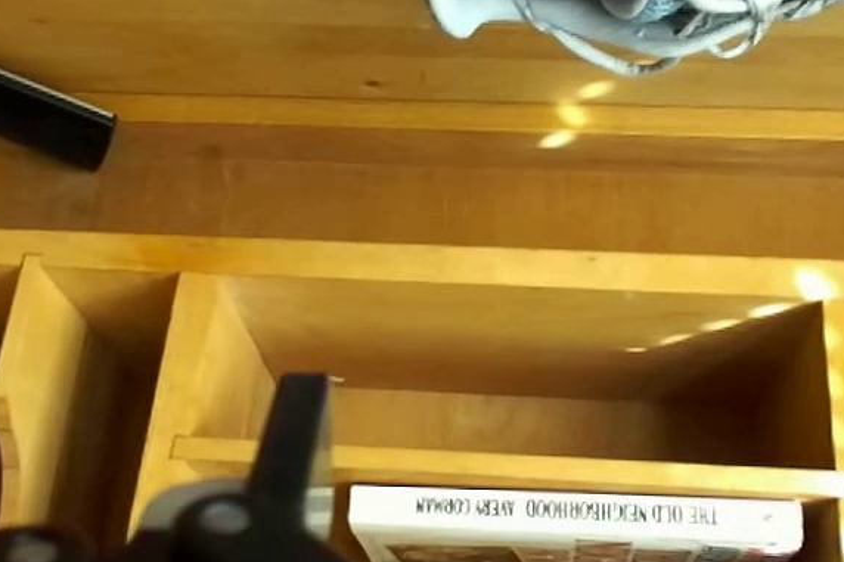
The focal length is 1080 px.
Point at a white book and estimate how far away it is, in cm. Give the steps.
Pixel: (487, 539)
Edge pixels: (355, 534), (797, 550)
Apparent span = sqrt((797 - 355)^2 + (550 - 534)^2) = 442 px
Actual span: about 17.7 cm
Depth = focal length * actual span / apparent span = 1080 * 17.7 / 442 = 43.2 cm
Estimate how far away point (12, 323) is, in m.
0.465
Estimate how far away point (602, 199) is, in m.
0.635
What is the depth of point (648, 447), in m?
0.569
